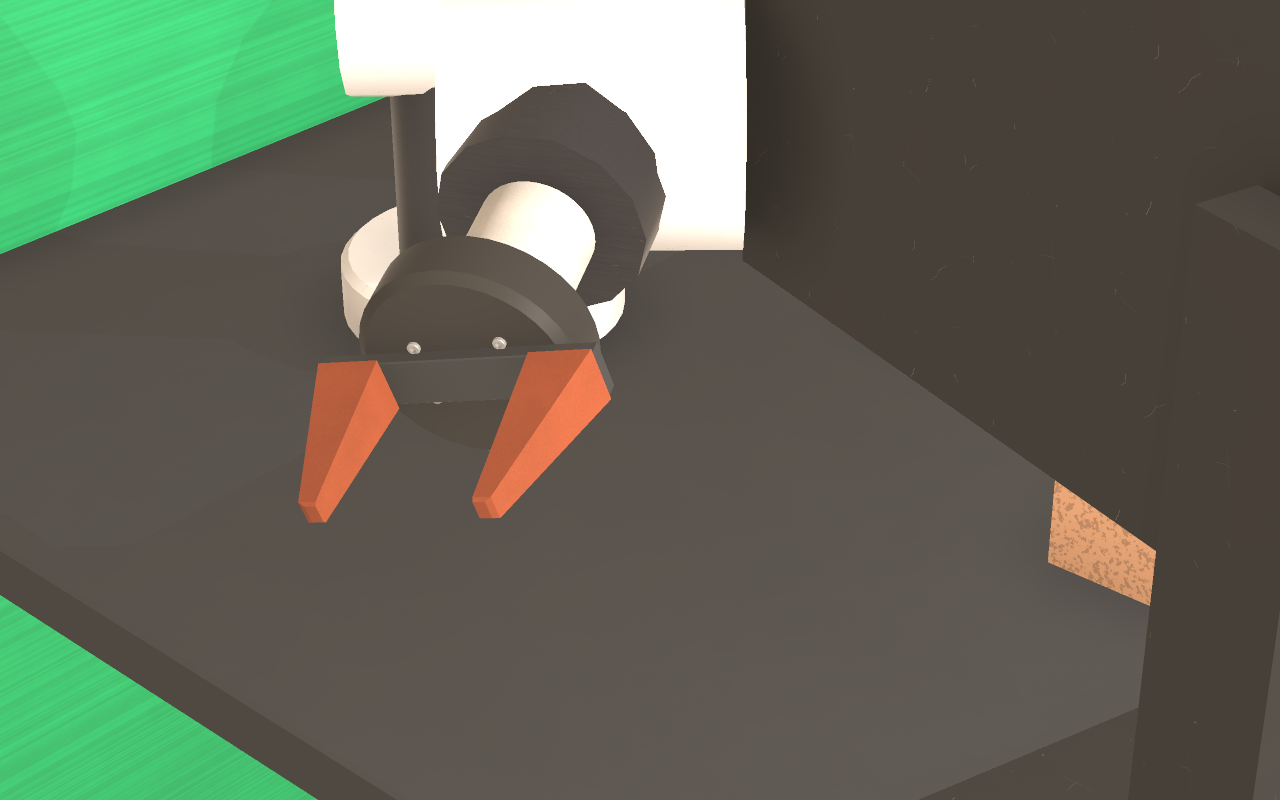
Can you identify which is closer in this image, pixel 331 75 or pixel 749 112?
pixel 749 112

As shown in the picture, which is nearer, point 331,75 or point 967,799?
point 967,799

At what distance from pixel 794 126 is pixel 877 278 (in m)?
0.071

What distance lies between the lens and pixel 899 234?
953mm

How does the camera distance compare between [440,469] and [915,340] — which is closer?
[915,340]

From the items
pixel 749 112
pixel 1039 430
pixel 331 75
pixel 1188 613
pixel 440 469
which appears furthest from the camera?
pixel 331 75

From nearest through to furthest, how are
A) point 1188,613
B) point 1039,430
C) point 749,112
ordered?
1. point 1188,613
2. point 1039,430
3. point 749,112

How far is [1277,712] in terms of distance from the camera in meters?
0.804

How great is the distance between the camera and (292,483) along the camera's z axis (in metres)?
1.159

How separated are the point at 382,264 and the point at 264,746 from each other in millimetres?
321

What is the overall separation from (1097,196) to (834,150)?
15.4 cm

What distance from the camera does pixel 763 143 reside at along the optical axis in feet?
3.342

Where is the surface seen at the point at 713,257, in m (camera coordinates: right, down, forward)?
(0.039, -0.075, 1.349)

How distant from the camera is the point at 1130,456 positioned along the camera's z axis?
868 millimetres

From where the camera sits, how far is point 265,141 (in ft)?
4.835

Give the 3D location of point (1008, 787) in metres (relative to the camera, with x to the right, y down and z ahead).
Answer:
(0.137, 0.144, 0.953)

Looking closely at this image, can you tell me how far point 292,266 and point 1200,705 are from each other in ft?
2.143

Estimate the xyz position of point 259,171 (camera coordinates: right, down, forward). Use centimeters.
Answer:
(-21.4, -12.9, 144.5)

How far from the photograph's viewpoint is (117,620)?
1.069m

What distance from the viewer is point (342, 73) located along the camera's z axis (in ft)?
3.893

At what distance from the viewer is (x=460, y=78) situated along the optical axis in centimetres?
96.5

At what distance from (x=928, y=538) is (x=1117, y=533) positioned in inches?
3.47

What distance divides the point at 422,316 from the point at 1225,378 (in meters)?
0.283
